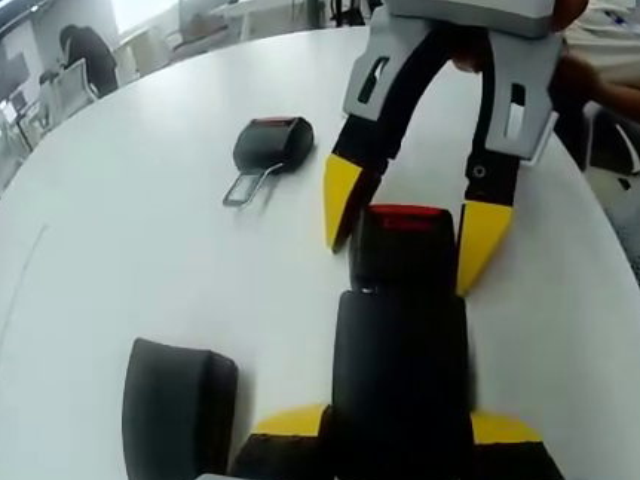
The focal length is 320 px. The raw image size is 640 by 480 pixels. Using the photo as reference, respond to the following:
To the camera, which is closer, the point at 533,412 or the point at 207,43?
the point at 533,412

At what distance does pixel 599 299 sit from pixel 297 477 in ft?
0.561

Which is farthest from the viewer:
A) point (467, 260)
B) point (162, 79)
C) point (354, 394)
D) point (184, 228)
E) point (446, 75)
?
point (162, 79)

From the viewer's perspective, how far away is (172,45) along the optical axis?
243.6 cm

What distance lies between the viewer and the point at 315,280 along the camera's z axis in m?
0.161

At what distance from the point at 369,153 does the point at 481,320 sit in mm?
99

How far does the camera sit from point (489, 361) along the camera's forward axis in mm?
117

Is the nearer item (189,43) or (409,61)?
(409,61)

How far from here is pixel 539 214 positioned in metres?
0.164

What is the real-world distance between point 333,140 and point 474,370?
192mm

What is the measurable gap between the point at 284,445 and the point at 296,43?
0.558m

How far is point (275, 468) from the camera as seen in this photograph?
0.224 ft

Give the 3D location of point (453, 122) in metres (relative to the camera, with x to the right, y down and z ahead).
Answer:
(0.109, -0.103, 0.240)

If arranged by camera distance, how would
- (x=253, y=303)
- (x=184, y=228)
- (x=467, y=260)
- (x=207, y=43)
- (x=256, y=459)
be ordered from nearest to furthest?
(x=256, y=459) → (x=467, y=260) → (x=253, y=303) → (x=184, y=228) → (x=207, y=43)

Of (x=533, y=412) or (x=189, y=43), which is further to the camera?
(x=189, y=43)

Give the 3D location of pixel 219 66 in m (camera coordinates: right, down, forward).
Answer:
(-0.184, -0.289, 0.459)

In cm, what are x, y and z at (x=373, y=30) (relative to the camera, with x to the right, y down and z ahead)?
(2.2, -11.6, 14.5)

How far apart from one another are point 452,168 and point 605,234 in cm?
11.8

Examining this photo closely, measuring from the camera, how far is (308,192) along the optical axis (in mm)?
204

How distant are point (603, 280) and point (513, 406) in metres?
0.099

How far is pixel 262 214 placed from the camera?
0.650ft

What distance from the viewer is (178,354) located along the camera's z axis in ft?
0.377

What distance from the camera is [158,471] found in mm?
89
